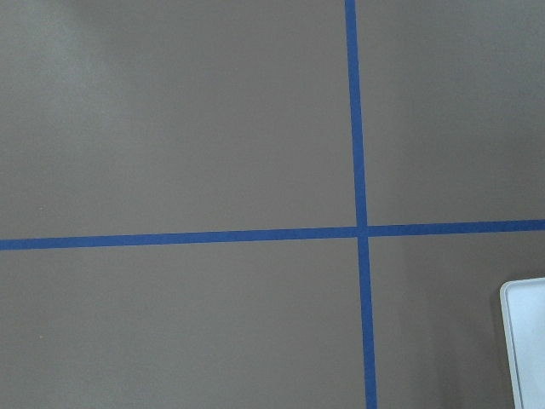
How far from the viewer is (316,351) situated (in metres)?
0.366

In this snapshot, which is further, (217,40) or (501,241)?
(217,40)

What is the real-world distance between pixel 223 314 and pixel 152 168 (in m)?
0.156

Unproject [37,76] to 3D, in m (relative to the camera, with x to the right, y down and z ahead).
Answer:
(-0.235, -0.130, 0.394)

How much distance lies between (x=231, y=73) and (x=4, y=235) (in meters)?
0.271

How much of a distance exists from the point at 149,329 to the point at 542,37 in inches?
18.38

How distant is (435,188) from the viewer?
1.217 feet

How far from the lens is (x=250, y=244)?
0.375 metres

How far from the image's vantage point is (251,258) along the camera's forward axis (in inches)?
14.72

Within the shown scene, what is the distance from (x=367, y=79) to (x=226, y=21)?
150 millimetres

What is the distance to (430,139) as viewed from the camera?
374mm

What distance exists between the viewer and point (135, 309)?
1.231 ft

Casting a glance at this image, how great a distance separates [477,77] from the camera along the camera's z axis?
37.6 centimetres

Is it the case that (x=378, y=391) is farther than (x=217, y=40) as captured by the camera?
No

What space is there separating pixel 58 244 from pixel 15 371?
0.415ft

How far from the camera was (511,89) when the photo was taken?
0.374 meters

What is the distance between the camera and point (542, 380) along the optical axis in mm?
353

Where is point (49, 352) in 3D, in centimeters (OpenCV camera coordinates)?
(-21.2, 13.9, 37.6)

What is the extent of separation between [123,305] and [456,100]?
0.371 m

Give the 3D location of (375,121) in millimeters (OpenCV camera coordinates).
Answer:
(98, -81, 377)
